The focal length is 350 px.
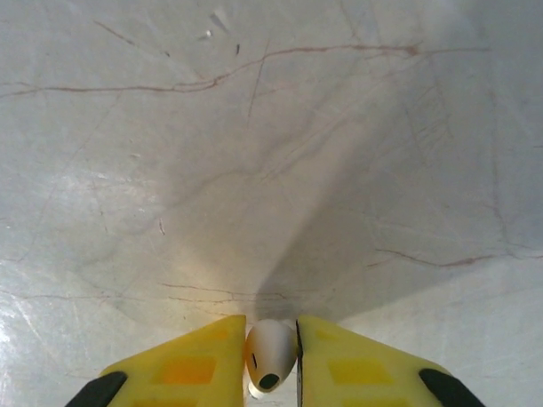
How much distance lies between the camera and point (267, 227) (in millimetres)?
80

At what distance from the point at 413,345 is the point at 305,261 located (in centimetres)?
4.6

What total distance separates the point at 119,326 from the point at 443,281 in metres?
0.087

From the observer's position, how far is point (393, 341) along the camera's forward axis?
10.1 centimetres

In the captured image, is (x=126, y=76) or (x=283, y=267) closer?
(x=126, y=76)

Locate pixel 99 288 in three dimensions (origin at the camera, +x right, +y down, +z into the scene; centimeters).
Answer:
(-4.3, 2.1, 8.7)

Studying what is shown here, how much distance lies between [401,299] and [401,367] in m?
0.030

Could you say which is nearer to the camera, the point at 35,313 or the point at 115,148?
the point at 115,148

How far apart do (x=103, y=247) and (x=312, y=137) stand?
0.054 m

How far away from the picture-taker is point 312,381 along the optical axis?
2.44 inches

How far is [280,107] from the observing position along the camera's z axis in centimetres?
6.7

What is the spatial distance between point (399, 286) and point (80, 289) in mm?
82

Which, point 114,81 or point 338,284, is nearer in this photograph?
point 114,81

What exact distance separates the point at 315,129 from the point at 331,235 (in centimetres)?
2.6

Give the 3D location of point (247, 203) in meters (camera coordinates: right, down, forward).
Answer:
(-0.005, 0.000, 0.077)

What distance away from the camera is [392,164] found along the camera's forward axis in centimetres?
7.4

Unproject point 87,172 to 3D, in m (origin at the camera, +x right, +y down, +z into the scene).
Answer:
(-0.038, -0.006, 0.072)

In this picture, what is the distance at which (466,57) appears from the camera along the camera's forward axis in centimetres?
6.4

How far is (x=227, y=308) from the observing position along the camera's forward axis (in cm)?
9.2

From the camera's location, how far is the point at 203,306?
9.1 cm

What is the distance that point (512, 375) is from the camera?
11.1cm
